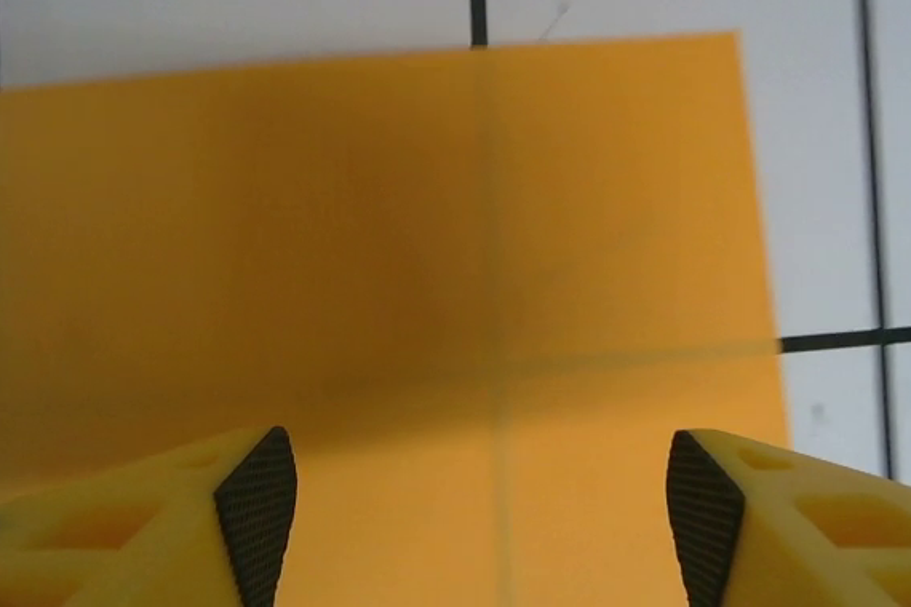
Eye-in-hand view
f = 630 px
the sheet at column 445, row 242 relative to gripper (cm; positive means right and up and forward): [-1, +1, +5]
